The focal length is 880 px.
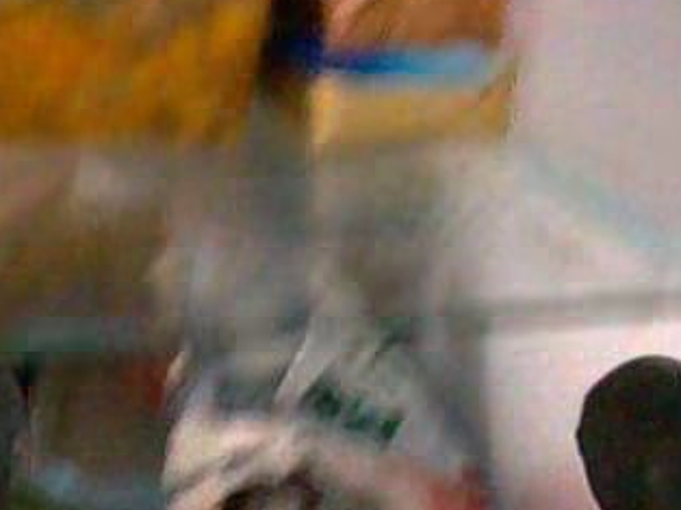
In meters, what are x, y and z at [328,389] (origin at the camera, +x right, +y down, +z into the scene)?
(-0.004, 0.044, 0.286)

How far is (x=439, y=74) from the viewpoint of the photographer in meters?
0.297

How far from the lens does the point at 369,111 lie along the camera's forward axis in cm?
29.8

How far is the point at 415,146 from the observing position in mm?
312

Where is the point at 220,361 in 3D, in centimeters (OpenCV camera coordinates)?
(-4.4, 3.8, 31.7)

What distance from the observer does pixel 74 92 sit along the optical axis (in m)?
0.278

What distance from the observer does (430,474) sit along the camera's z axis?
0.261 metres

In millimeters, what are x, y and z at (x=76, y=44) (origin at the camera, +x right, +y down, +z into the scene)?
(-82, -65, 271)

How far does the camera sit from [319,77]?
29.0cm

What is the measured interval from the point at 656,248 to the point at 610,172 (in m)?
0.032

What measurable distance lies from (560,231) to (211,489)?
0.444ft

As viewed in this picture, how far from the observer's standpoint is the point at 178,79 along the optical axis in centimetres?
28.3

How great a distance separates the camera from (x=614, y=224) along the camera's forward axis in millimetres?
260

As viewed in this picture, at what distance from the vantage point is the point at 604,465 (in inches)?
3.88
